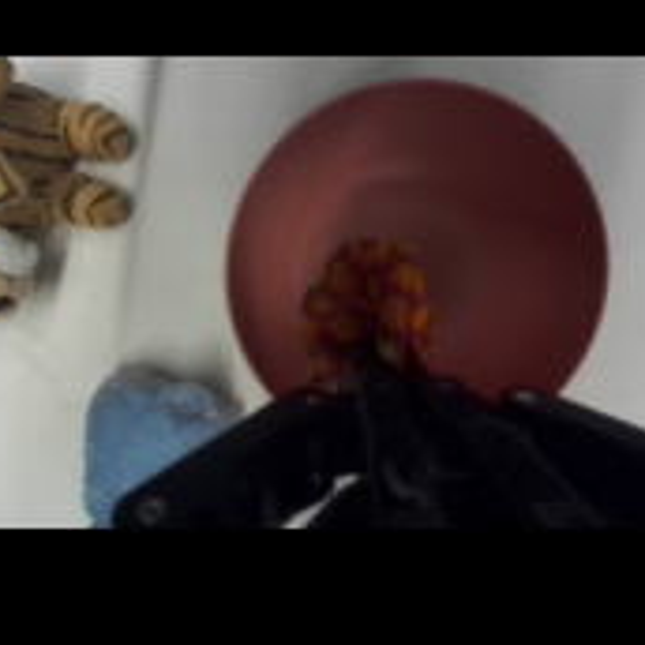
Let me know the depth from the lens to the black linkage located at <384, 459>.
Relative to the camera, the black linkage located at <384, 459> sits at a depth of 8.6 centimeters.
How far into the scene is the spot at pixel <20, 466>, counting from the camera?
From where the picture was taken, the spot at pixel <20, 466> is about 28.7 centimeters away.
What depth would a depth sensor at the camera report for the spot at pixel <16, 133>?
Relative to the camera, the spot at pixel <16, 133> sits at a depth of 21.8 centimeters.
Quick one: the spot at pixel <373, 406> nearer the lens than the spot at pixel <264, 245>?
Yes.
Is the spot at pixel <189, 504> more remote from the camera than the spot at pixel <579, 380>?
No.
